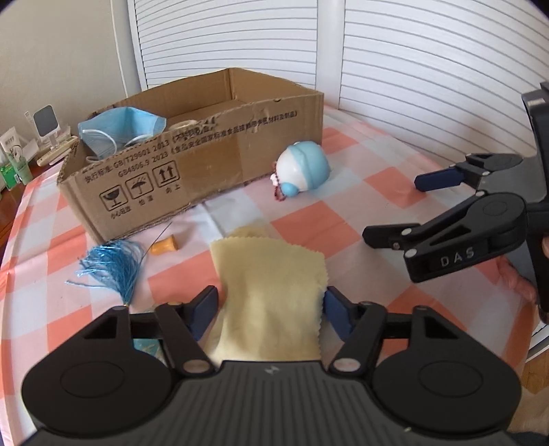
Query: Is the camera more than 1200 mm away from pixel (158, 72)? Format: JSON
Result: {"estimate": false}
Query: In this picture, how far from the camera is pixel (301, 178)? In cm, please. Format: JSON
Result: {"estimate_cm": 21.8}
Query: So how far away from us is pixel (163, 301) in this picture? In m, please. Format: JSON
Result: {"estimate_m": 0.165}
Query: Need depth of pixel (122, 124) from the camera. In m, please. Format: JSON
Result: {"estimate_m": 0.271}
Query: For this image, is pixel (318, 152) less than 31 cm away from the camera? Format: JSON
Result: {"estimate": true}
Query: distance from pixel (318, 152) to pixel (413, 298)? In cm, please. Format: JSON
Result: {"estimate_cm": 14.5}
